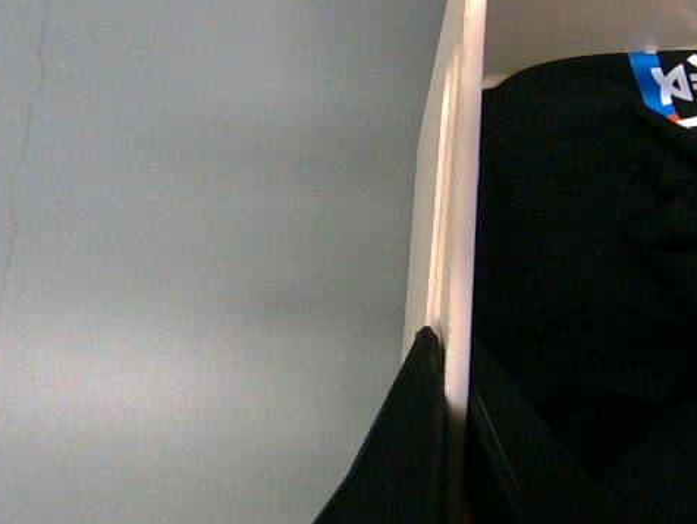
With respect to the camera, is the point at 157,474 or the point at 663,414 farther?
the point at 157,474

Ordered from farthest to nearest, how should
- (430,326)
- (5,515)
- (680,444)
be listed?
(5,515) > (680,444) > (430,326)

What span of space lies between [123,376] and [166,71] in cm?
16.8

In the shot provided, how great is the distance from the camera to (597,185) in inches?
10.58

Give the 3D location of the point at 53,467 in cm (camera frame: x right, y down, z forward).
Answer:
(-15.0, 10.5, 30.9)

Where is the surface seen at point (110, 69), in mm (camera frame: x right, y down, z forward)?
(-133, -108, 332)

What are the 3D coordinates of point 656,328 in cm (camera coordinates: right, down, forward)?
(13.9, 3.0, 25.6)

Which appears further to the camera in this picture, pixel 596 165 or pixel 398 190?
pixel 398 190

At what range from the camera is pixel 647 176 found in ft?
0.884

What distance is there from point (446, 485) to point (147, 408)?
0.866 ft

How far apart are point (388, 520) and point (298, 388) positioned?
10.00 inches

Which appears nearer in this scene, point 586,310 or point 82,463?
point 586,310

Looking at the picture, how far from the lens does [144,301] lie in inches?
12.51

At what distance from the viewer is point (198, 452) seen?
30.9cm

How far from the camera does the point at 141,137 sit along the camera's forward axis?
32.7 cm

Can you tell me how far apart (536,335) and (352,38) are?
0.193m

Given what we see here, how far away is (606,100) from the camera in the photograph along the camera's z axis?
0.884 ft

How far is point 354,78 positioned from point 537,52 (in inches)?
4.07

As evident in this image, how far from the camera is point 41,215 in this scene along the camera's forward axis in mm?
324

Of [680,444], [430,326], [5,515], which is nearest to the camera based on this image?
[430,326]

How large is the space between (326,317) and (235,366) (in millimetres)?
54

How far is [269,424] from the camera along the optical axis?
1.015ft

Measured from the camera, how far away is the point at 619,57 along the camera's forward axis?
27.1cm
